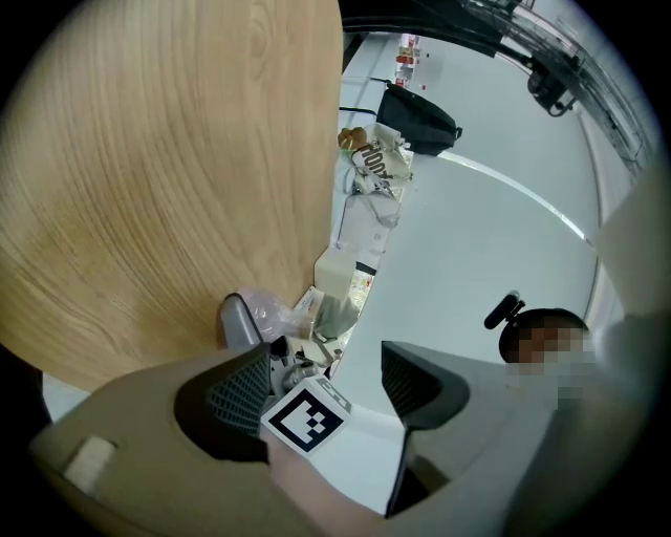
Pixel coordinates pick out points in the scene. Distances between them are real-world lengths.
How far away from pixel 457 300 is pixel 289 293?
36.71 inches

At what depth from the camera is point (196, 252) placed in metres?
0.125

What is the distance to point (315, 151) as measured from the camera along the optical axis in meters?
0.240

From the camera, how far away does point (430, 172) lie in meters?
0.818

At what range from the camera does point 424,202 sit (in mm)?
832

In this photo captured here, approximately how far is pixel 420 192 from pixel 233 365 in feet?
3.591

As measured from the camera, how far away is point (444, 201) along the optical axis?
0.794m

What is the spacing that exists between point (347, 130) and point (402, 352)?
769mm

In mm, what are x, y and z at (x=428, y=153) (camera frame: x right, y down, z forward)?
(608, -709, 780)

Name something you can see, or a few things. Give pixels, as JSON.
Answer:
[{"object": "container", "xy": [262, 310]}]

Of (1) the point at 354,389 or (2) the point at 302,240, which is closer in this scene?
(2) the point at 302,240

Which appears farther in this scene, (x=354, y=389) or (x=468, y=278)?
(x=354, y=389)

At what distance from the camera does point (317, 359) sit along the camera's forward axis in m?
0.808

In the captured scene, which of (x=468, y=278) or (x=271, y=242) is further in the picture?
(x=468, y=278)

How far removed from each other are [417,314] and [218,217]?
0.985 meters

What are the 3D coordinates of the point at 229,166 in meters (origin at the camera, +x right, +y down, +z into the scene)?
(-0.100, -0.097, 0.122)

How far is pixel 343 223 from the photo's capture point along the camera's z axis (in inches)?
30.45

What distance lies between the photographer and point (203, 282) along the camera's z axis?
0.465ft
